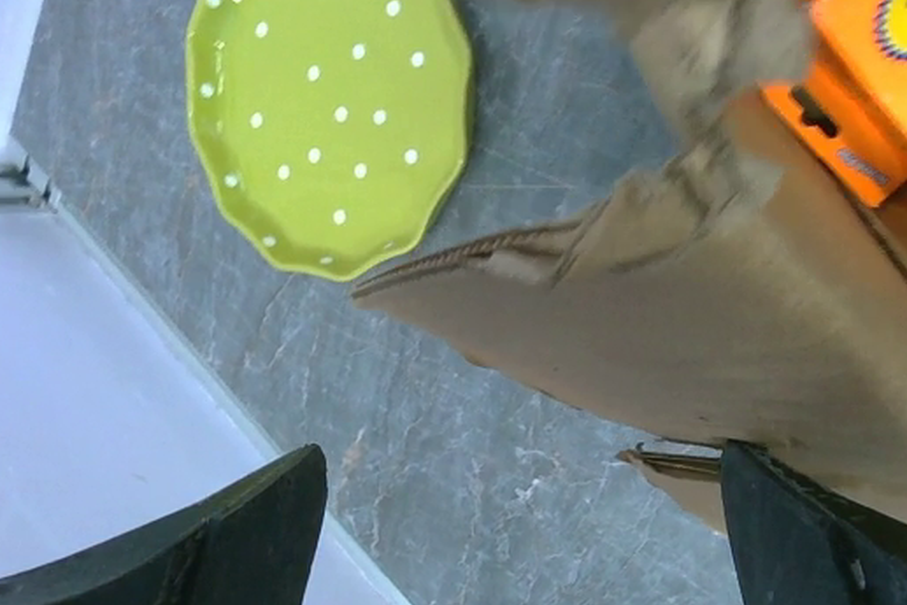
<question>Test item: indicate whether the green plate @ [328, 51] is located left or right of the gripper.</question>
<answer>left</answer>
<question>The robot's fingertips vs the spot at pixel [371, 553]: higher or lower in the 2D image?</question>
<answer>higher</answer>
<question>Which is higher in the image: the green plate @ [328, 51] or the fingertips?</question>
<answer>the green plate @ [328, 51]</answer>
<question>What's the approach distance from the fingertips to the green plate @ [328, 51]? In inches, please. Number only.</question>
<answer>11.3</answer>
